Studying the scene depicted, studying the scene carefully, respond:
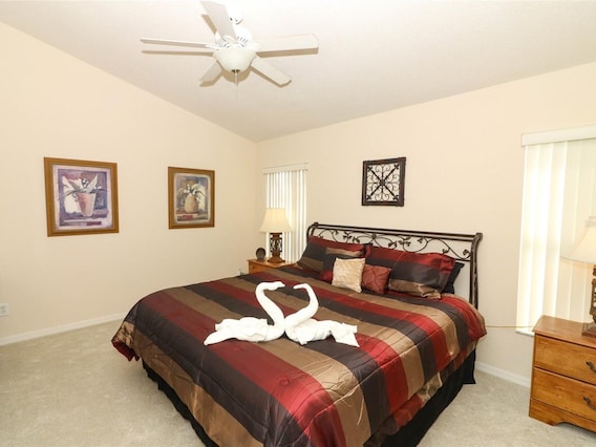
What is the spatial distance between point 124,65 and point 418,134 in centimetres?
311

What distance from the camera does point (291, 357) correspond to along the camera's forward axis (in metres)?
1.59

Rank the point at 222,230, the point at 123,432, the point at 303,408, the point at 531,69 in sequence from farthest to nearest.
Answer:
the point at 222,230
the point at 531,69
the point at 123,432
the point at 303,408

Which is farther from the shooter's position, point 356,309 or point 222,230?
point 222,230

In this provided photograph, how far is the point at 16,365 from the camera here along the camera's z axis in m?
2.70

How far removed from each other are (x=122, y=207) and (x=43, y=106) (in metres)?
1.26

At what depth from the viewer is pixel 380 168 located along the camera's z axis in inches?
135

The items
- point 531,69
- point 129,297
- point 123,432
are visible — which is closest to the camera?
point 123,432

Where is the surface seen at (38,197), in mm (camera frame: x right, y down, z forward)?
(-2687, -266, 3221)

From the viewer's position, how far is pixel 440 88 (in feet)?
9.23

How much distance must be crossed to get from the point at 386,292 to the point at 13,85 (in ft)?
13.2

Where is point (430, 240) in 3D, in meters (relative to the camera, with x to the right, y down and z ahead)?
(1.26, 0.17, 3.12)

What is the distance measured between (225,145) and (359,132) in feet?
6.70

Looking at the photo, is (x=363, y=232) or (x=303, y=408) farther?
(x=363, y=232)

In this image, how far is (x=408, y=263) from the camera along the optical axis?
278 cm

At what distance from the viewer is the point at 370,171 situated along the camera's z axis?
11.5 ft

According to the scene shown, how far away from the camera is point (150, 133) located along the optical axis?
3.93 m

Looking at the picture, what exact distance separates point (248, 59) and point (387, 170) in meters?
1.97

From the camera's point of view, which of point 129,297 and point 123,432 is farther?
point 129,297

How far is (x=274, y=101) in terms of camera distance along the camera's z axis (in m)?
3.54

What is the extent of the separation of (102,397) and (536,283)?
134 inches

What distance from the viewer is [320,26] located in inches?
89.7

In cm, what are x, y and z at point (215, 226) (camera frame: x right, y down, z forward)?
(-121, 4, 467)
